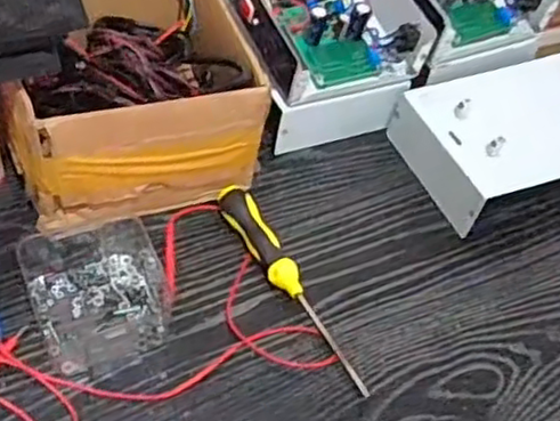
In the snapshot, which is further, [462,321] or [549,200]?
[549,200]

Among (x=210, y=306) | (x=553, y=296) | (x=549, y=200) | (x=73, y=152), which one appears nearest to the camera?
(x=73, y=152)

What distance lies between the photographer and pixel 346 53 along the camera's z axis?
0.74 meters

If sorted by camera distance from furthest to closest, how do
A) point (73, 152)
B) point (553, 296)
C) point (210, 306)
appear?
point (553, 296) → point (210, 306) → point (73, 152)

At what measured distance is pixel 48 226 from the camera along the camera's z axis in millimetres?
629

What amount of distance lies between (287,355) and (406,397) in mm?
98

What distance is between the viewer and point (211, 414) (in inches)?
22.03

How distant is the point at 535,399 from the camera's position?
24.35 inches

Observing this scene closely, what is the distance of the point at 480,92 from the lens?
2.366 ft

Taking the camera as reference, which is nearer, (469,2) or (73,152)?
(73,152)

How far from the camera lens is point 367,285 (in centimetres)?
64.3

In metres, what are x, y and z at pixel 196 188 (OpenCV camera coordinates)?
(-0.075, -0.019, 0.655)

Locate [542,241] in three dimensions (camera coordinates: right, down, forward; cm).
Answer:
(24.5, 2.9, 72.9)

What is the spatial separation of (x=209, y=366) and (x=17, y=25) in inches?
11.68

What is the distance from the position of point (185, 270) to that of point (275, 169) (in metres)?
0.15

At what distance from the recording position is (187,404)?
22.09 inches

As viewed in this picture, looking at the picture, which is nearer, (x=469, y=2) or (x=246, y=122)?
(x=246, y=122)

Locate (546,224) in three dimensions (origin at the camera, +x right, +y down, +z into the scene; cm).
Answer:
(25.3, 1.3, 73.9)

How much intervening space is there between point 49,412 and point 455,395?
31.6cm

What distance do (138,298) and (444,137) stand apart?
320mm

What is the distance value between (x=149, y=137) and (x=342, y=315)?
0.22m

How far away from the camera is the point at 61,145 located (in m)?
0.55

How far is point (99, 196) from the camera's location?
2.043 feet
